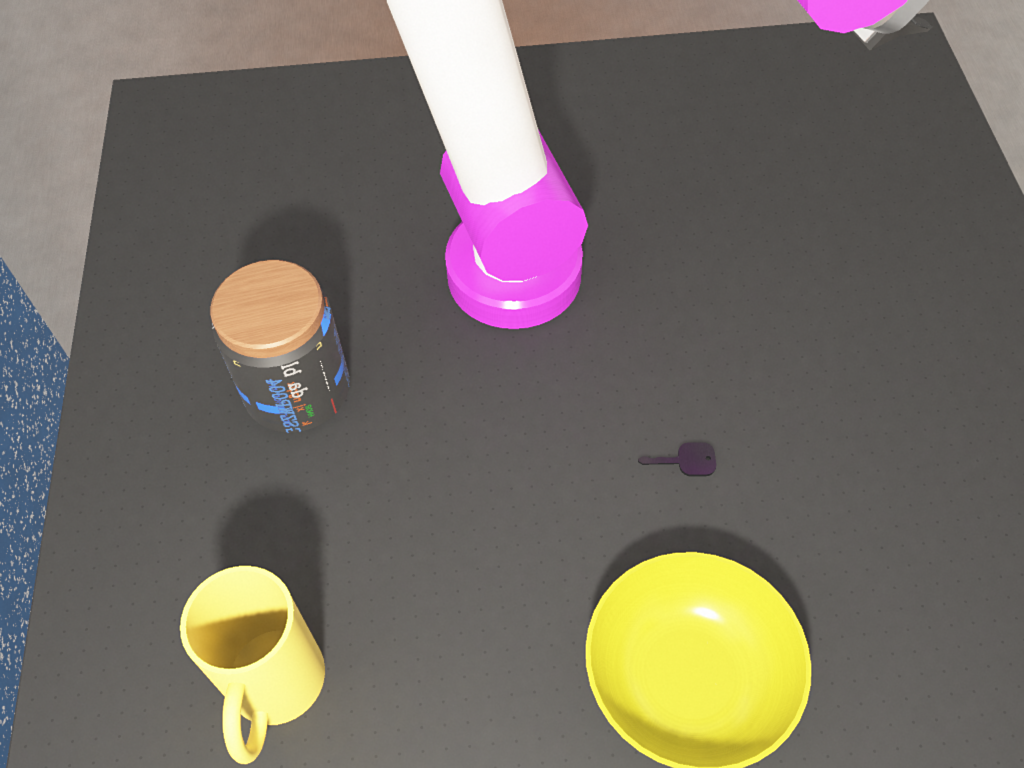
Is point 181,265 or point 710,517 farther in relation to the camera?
point 181,265

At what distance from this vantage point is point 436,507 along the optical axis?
2.535 ft

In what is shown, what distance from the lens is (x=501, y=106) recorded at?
681 millimetres

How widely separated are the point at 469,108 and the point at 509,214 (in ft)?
0.321

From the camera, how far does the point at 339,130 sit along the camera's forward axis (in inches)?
38.89

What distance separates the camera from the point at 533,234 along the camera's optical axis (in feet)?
2.543

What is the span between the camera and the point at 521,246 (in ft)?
2.563

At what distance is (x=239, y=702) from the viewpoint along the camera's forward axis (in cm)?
60.4

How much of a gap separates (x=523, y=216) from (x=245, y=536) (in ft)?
1.018

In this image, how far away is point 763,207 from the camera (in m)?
0.926

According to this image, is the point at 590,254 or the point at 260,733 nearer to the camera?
the point at 260,733

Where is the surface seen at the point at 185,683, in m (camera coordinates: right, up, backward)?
(-0.222, -0.203, -0.705)

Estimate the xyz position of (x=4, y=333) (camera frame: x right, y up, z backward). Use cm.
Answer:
(-60.4, 6.0, -123.6)

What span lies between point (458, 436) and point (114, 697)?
30.2cm

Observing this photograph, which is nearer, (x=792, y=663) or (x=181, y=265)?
(x=792, y=663)

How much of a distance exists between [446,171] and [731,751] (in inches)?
18.33

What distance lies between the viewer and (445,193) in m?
0.942
